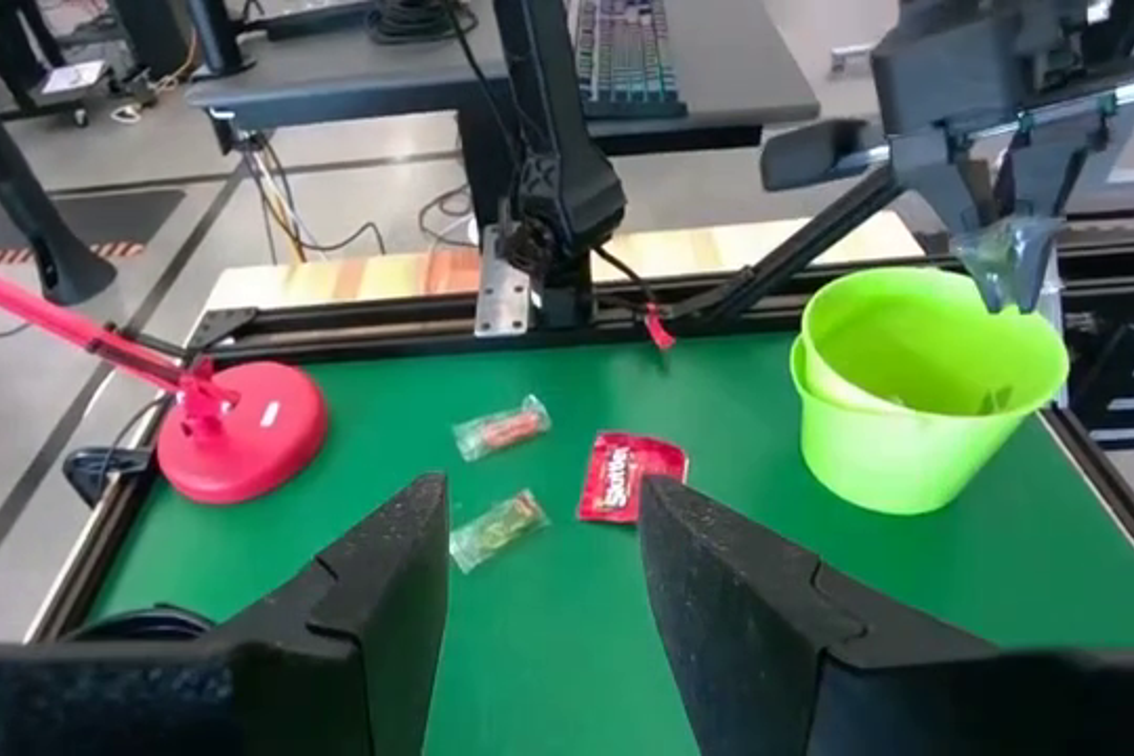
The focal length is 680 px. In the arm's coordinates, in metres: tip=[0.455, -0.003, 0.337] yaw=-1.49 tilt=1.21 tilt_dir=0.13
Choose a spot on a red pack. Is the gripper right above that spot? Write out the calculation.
Red pack: at (631, 454)
Where the gripper would land: below the picture
Gap right in the picture ≈ 0.061 m
Gap up in the picture ≈ 0.295 m
Picture right, in the arm's axes = (cos(yaw), sin(yaw)) = (cos(-1.49), sin(-1.49)) = (0.081, -0.997)
Picture up, in the arm's axes = (-sin(yaw), cos(yaw)) = (0.997, 0.081)
Move = gap right · picture right + gap up · picture up = 0.061 · (0.081, -0.997) + 0.295 · (0.997, 0.081) = (0.299, -0.037) m
Goal = tip + move = (0.455, -0.003) + (0.299, -0.037) = (0.754, -0.040) m
Length of the move = √(0.299² + (-0.037)²) = 0.301 m
Lined up (within 0.02 m)? 0.301 ≥ 0.02, so no
